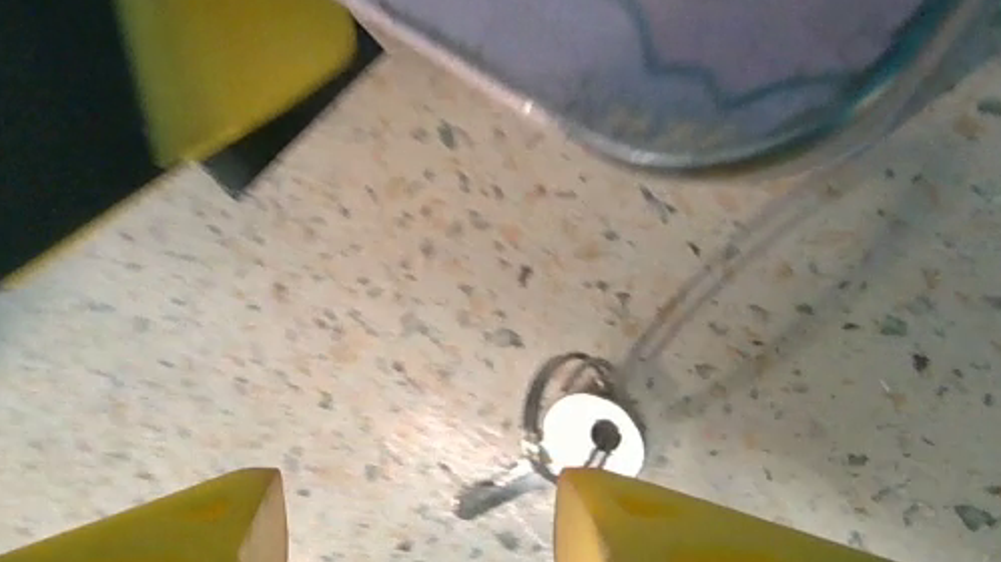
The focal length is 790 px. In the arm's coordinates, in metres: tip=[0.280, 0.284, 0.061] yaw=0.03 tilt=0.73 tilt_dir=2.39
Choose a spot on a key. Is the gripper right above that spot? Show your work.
Key: at (586, 434)
Where the gripper would land: (570, 426)
Gap right in the picture ≈ 0.002 m
Gap up in the picture ≈ -0.001 m
Picture right, in the arm's axes = (cos(yaw), sin(yaw)) = (cos(0.03), sin(0.03)) = (1.000, 0.030)
Picture up, in the arm's axes = (-sin(yaw), cos(yaw)) = (-0.030, 1.000)
Move = gap right × picture right + gap up × picture up = 0.002 × (1.000, 0.030) + (-0.001) × (-0.030, 1.000) = (0.002, -0.001) m
New position = tip + move = (0.280, 0.284) + (0.002, -0.001) = (0.282, 0.283) m
Length of the move = √(0.002² + (-0.001)²) = 0.002 m
Lined up (within 0.02 m)? 0.002 < 0.02, so yes
